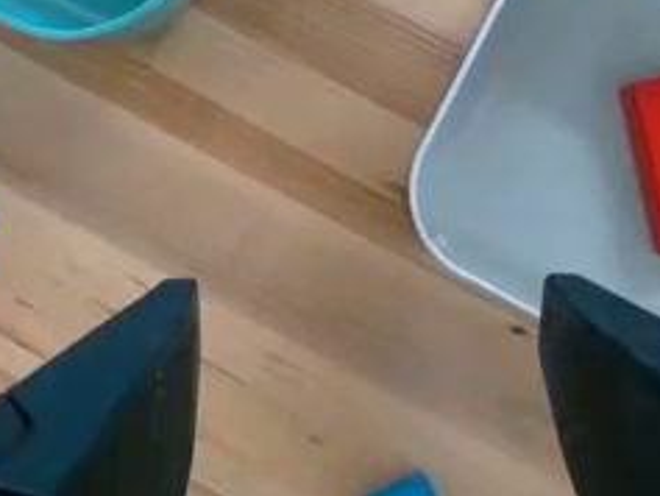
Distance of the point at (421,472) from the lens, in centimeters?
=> It's 32 cm away.
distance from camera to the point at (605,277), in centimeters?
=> Somewhere near 33 cm.
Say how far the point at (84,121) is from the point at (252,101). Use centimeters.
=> They're about 6 cm apart.
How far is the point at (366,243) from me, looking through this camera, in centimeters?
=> 33 cm, roughly.
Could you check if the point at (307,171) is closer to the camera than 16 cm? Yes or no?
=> no
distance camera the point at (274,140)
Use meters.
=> It's 0.33 m away.
